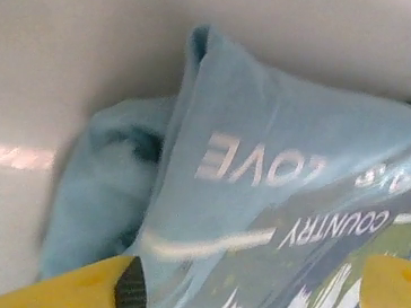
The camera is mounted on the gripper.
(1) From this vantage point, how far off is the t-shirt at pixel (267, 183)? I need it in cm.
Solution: 13.7
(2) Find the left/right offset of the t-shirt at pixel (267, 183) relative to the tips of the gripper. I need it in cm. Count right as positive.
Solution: 0.5
